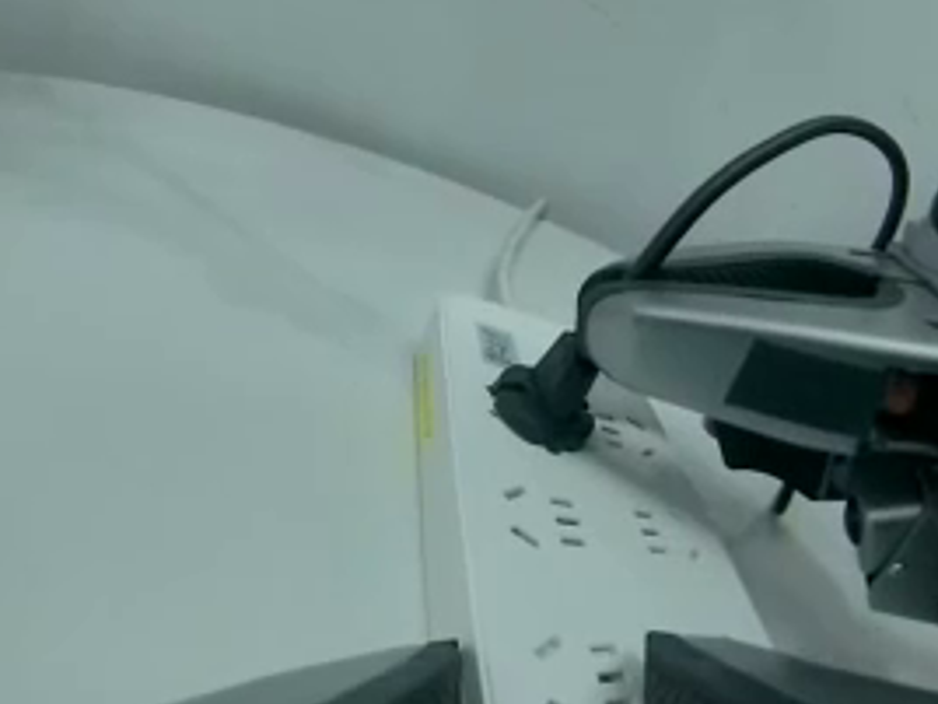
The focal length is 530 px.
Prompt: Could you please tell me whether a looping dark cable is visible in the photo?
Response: Yes, a dark cable loops above the grey and black device on the right.

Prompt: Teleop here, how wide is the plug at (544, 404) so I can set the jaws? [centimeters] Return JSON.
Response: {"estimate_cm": 2.6}

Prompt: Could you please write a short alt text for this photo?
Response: A white power strip with a black plug on it lies on a pale surface, beside a grey and black device.

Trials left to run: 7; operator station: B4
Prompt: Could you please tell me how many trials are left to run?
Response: 7 trials

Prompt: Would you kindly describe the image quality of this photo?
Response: The image is rather soft and blurry, with a cool greenish tint.

